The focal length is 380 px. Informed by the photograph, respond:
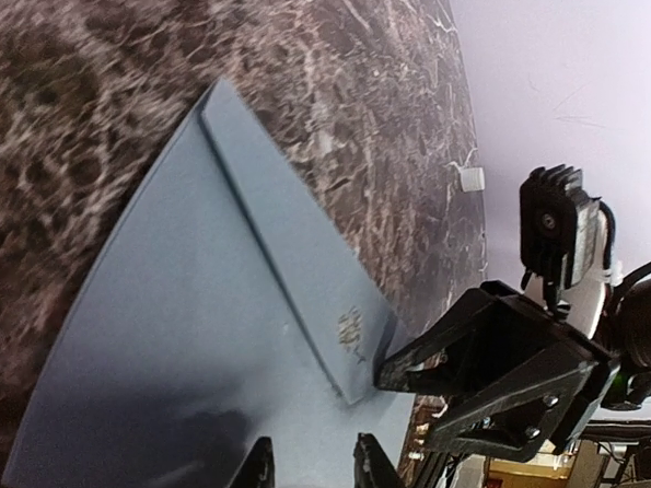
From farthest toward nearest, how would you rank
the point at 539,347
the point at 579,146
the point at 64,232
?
the point at 579,146
the point at 539,347
the point at 64,232

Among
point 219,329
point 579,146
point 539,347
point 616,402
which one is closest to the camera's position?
point 219,329

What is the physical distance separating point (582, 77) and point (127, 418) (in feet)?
2.134

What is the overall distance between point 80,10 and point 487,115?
592mm

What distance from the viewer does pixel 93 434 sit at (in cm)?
6.1

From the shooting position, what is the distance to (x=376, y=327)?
0.177 meters

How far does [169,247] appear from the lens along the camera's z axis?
82mm

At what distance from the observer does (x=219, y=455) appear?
0.295ft

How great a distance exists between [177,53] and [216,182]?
1.44 inches

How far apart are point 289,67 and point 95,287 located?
0.099 metres

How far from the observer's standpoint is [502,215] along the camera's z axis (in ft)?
1.858

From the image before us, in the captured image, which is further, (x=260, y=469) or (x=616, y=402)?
(x=616, y=402)

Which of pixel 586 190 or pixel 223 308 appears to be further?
pixel 586 190

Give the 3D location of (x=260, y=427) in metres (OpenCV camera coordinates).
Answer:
(-0.019, 0.056, 0.105)

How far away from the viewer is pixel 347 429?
0.149m

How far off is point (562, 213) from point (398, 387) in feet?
0.379

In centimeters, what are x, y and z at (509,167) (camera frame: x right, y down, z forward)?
(29.3, -12.1, 54.3)

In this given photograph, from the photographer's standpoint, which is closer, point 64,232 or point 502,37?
point 64,232

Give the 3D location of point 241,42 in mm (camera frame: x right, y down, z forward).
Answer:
(-26, -63, 104)

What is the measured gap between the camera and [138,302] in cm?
7.5

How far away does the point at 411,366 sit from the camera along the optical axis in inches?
6.85

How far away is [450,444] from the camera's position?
0.141m

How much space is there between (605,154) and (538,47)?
194 mm
